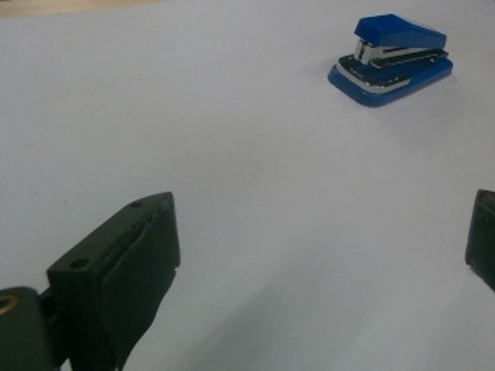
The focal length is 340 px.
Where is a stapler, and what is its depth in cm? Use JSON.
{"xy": [399, 62], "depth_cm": 28.4}
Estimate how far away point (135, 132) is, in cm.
21.4
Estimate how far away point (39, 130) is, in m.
0.20
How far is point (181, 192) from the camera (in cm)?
18.8
